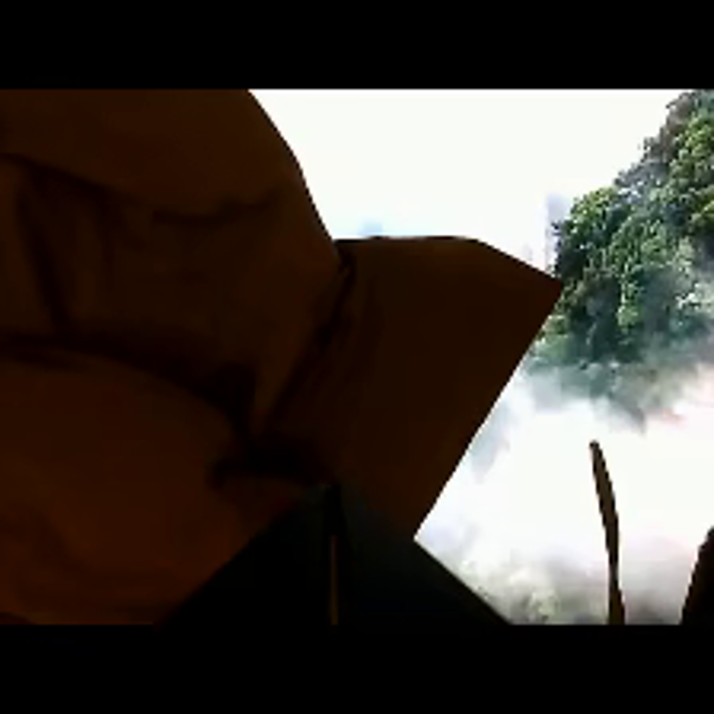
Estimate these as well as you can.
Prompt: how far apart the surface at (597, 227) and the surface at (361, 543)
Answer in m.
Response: 0.357 m

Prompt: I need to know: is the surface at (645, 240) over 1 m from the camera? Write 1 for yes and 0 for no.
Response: 0

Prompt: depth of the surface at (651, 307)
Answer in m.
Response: 0.419 m

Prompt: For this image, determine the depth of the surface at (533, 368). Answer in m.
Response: 0.432 m

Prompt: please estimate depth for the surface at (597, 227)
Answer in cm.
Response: 42.3 cm

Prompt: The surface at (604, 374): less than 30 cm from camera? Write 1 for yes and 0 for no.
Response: 0

